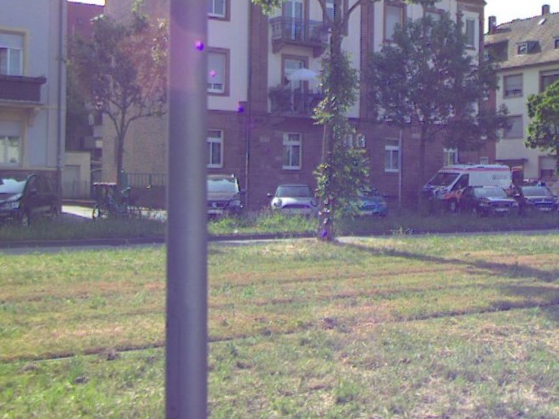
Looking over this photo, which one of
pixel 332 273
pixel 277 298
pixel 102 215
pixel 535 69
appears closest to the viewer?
pixel 277 298

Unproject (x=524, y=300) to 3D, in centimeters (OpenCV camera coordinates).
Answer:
(252, 90, 859)

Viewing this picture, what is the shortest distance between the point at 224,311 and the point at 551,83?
169 ft

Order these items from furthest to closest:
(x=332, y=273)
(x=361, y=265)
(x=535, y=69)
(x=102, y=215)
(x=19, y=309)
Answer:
(x=535, y=69) > (x=102, y=215) > (x=361, y=265) > (x=332, y=273) > (x=19, y=309)

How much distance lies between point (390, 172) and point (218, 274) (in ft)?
113

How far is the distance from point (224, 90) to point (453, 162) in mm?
12646

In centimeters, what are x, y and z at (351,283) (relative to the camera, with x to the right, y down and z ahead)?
(85, 85, 998)

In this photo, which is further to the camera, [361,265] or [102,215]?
[102,215]

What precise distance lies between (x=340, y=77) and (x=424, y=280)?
683 centimetres

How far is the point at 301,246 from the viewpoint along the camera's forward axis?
15.1 metres

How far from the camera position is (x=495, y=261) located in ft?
41.0

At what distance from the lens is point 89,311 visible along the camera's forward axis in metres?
8.07

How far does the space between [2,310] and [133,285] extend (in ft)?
6.89

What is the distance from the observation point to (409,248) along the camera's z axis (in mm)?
15100

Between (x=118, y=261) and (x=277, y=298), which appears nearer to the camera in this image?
(x=277, y=298)

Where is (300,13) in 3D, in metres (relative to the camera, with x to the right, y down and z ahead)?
(1.02, -9.34, 40.96)

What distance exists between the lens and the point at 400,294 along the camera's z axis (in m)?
9.38

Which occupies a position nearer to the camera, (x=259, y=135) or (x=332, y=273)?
(x=332, y=273)

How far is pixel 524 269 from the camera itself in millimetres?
11807

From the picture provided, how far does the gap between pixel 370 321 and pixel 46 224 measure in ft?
53.2

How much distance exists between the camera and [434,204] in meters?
33.9

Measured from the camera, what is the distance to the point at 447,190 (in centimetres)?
4231

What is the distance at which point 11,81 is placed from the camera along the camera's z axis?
32867 millimetres
